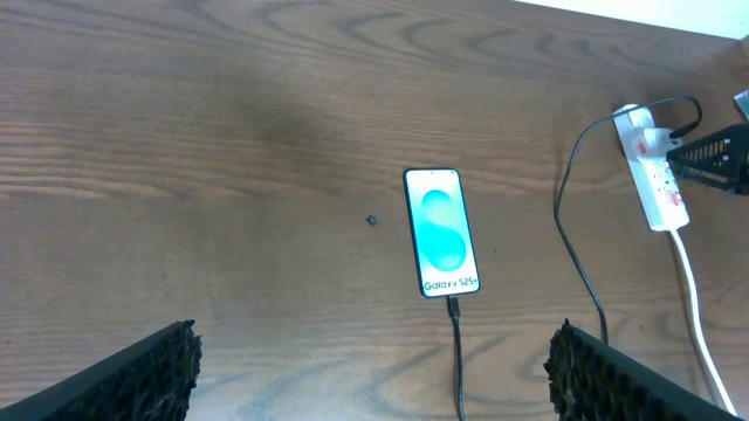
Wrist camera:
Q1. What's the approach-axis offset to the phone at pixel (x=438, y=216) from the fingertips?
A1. 13.8 inches

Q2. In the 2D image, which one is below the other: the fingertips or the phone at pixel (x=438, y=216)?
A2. the fingertips

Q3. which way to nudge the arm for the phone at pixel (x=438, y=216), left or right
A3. right

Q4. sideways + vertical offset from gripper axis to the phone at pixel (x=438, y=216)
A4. 2.9 inches right, then 5.6 inches down

